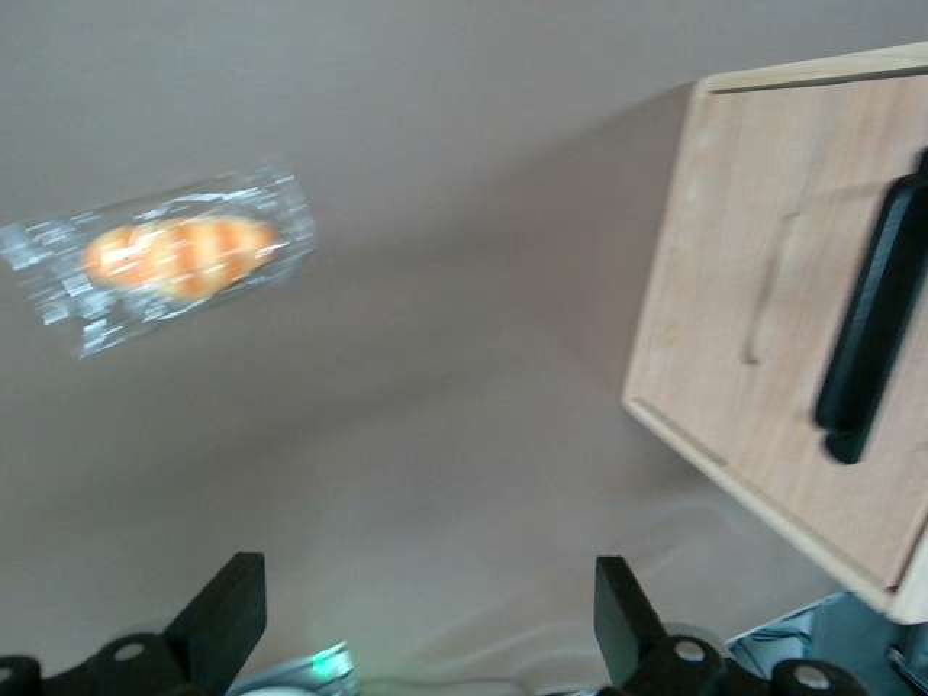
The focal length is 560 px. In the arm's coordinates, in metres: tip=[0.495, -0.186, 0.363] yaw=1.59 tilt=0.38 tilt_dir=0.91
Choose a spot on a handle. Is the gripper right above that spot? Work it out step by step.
Handle: pixel (885, 297)
Going straight down, the gripper lands at: (325, 261)
Error right in the picture ≈ 0.301 m
Error up in the picture ≈ 0.013 m, ignoring height (the point only appears below the landing spot because of the viewpoint)
Picture right, in the arm's axes = (cos(yaw), sin(yaw)) = (cos(1.59), sin(1.59)) = (-0.019, 1.000)
Picture up, in the arm's axes = (-sin(yaw), cos(yaw)) = (-1.000, -0.019)
Move = error right × picture right + error up × picture up = 0.301 × (-0.019, 1.000) + 0.013 × (-1.000, -0.019) = (-0.019, 0.301) m
Target = tip + move = (0.495, -0.186) + (-0.019, 0.301) = (0.476, 0.115) m
Distance to move = √((-0.019)² + 0.301²) = 0.302 m
Lined up (within 0.02 m)? 0.302 ≥ 0.02, so no
